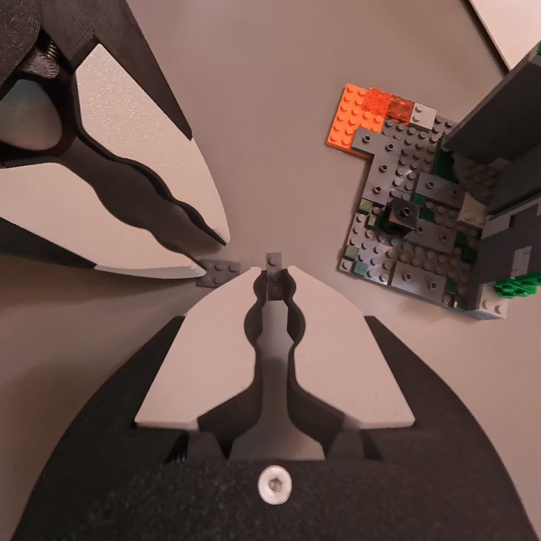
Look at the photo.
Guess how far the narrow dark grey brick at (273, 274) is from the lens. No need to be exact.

Roughly 14 cm from the viewpoint.

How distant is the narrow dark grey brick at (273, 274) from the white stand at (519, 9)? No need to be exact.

That's roughly 29 cm.

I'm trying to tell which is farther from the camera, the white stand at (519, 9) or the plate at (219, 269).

Looks like the white stand.

